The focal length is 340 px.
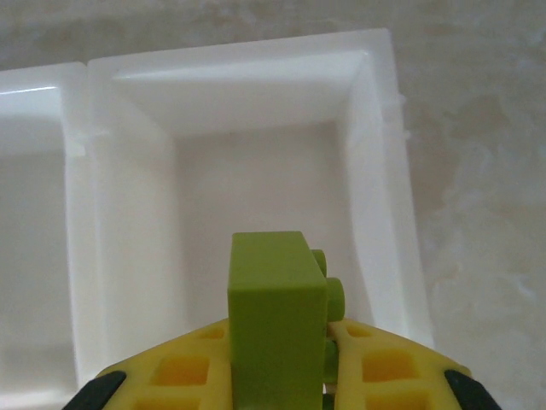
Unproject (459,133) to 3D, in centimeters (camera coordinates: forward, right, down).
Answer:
(20.5, 11.4, -4.6)

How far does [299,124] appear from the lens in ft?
0.65

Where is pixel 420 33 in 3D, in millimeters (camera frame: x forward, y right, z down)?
(210, 93, -111)

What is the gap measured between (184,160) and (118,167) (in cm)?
6.0

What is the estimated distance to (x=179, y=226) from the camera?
20.1 centimetres

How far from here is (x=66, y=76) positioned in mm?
130

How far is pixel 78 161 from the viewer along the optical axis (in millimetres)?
128

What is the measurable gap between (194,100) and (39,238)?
139 mm

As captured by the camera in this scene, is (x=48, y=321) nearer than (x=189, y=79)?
No

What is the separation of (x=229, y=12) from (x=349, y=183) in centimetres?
13.4

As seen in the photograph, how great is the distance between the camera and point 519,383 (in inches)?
7.54

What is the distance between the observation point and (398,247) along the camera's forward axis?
12.4 cm

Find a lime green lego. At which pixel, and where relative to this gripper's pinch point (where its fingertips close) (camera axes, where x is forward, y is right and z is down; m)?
(275, 316), offset (-0.030, 0.000, -0.015)

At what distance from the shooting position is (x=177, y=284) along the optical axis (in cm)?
19.7

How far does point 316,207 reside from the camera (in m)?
0.20

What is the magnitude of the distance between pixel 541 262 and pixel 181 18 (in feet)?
0.88

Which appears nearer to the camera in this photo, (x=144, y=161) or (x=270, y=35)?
(x=144, y=161)

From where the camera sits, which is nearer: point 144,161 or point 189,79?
point 189,79
